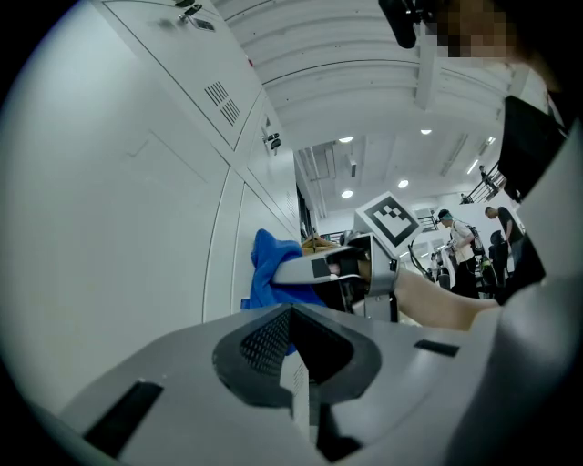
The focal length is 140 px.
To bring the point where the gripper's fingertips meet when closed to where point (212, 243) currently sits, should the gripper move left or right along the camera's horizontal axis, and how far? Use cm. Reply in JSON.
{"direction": "left", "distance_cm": 7.6}

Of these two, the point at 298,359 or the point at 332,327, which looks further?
the point at 298,359

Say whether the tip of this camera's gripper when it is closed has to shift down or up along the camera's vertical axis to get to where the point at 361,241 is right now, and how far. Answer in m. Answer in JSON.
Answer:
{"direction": "up", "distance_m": 0.046}

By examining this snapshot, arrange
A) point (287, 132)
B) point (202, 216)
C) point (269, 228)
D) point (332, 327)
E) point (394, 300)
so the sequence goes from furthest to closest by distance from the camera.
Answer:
point (287, 132), point (269, 228), point (394, 300), point (202, 216), point (332, 327)

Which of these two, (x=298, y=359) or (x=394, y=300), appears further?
(x=298, y=359)

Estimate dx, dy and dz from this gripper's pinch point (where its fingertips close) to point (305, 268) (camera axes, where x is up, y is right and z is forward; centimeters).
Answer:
(1.7, 0.8, 3.6)

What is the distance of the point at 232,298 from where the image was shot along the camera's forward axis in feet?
0.391

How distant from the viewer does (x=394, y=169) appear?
4.390m

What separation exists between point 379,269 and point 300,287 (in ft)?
0.289

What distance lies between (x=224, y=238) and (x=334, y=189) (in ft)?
19.834

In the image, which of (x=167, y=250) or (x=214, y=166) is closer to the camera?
(x=167, y=250)

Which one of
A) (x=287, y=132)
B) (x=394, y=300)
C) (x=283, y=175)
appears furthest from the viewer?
(x=287, y=132)

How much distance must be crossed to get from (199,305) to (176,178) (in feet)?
0.314

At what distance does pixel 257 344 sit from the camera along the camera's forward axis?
65 mm

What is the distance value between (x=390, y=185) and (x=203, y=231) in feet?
22.873

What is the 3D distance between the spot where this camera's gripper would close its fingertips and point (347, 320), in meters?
0.045

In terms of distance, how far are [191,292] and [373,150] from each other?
5.633 metres

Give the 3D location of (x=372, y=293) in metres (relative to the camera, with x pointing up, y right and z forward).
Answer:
(-0.060, 0.082, 0.122)

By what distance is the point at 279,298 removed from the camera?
151 millimetres

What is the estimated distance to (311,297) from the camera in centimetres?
15.5

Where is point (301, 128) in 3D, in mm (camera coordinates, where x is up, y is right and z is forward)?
(1135, 117, 1258)

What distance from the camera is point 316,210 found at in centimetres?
634.6

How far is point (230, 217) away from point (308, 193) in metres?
5.319

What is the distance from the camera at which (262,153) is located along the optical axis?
0.830ft

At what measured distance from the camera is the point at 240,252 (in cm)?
14.6

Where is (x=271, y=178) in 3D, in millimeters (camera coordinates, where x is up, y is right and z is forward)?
(118, -42, 277)

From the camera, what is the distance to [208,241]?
0.106 meters
